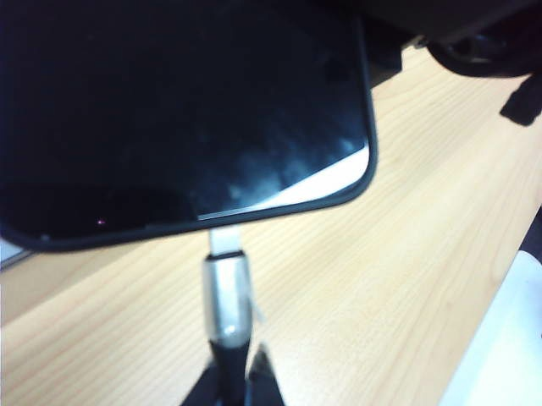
(1) Does the end effector need a leftward or rightward shift to align with the phone? Use a full sentence.
Solution: To reach the phone, the hand has to go left.
(2) Robot, how far up or down in your own frame do you need to shift to line up with the phone, in inches? No need to be exact. Use a full sentence.
Solution: From the hand camera's perspective, the phone is offset from the gripper centerline by 2 inches up.
